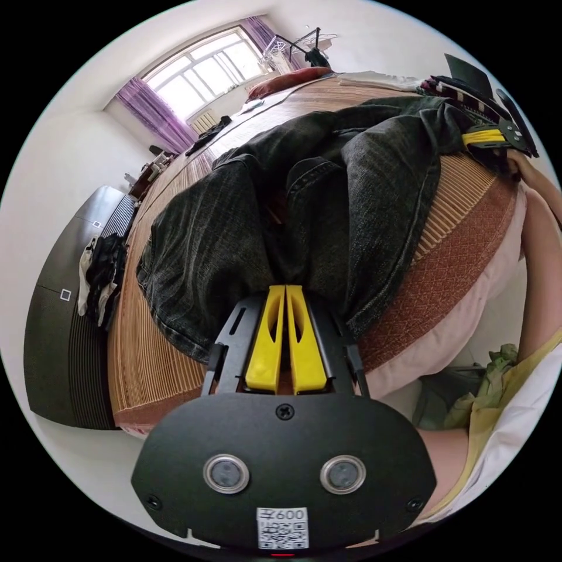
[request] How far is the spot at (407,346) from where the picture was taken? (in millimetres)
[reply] 130 millimetres
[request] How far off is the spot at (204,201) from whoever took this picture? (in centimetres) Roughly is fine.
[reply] 19 centimetres
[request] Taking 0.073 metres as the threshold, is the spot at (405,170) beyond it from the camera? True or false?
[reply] true
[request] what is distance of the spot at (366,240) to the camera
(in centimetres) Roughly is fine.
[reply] 12 centimetres
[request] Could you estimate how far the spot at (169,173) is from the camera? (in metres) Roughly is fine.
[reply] 0.96 metres
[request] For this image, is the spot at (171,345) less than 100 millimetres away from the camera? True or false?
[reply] false
